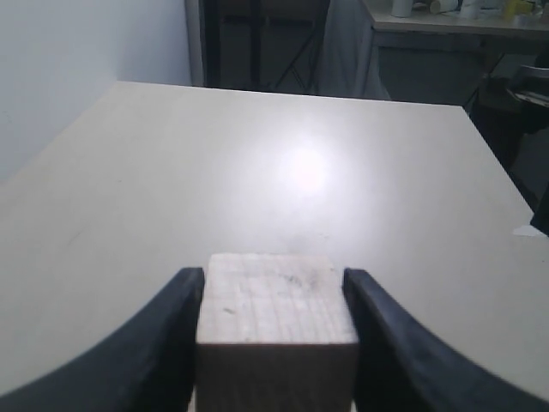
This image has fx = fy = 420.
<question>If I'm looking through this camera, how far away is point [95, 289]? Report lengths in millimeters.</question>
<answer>Maybe 423 millimeters.</answer>
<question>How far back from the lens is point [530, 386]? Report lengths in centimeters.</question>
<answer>Roughly 35.5 centimeters.</answer>
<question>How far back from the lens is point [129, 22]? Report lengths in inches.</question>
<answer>Roughly 36.1 inches.</answer>
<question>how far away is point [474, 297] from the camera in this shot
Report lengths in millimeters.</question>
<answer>I'd say 434 millimeters.</answer>
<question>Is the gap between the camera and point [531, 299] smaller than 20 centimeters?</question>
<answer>no</answer>
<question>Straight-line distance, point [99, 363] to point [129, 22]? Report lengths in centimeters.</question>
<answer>It's about 96.9 centimeters.</answer>
